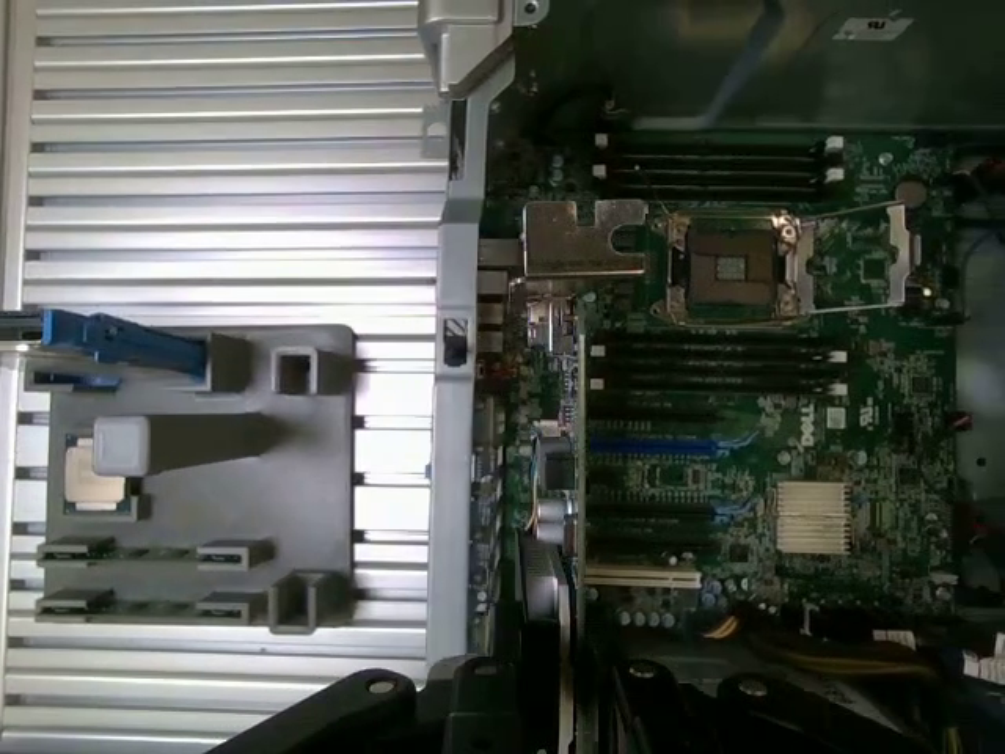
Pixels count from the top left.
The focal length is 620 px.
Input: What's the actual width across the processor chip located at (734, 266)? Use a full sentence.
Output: A grasp on the processor chip located at (734, 266) requires a jaw opening of about 5.6 centimetres.
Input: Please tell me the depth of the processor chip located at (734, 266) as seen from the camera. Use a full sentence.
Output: The z-distance from the camera to the processor chip located at (734, 266) is 39.6 centimetres.
